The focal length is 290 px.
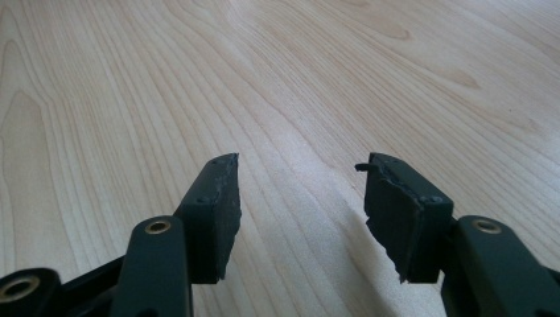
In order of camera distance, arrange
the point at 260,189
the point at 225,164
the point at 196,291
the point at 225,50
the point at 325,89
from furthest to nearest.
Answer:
the point at 225,50, the point at 325,89, the point at 260,189, the point at 196,291, the point at 225,164

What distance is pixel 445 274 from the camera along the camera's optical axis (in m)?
0.07

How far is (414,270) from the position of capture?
0.233ft

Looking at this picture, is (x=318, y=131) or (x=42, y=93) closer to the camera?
(x=318, y=131)

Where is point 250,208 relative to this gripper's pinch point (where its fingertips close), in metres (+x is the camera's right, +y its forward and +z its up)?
(-0.022, 0.015, -0.016)

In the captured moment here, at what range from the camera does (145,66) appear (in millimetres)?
180

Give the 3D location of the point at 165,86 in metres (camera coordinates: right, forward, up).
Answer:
(-0.067, 0.170, 0.043)

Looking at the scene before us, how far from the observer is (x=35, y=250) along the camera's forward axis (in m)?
0.12

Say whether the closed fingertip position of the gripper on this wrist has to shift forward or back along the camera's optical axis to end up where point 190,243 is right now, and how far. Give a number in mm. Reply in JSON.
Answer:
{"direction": "back", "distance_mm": 45}

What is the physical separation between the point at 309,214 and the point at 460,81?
0.11 metres

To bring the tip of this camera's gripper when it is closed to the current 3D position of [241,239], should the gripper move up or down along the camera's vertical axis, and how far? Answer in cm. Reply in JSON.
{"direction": "down", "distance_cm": 2.8}

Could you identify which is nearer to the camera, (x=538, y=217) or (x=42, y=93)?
(x=538, y=217)

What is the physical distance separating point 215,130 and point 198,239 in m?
0.09

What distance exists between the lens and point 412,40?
17.7cm

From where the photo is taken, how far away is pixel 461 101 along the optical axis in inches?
5.92

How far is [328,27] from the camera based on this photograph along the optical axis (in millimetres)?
188

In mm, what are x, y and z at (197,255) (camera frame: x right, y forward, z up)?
(-20, 68, -23)

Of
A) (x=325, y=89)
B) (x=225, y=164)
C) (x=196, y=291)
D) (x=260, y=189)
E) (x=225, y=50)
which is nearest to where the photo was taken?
(x=225, y=164)

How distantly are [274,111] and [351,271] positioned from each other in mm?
87

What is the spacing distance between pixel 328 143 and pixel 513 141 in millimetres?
88

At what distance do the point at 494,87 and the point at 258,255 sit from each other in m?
0.15

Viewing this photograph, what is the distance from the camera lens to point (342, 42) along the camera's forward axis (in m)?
0.18

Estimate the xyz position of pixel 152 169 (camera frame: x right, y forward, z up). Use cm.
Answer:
(-6.3, 14.1, -0.6)

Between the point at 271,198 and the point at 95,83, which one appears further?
the point at 95,83

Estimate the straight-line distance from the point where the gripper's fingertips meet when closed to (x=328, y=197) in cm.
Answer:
2.3

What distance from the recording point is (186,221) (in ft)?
0.22
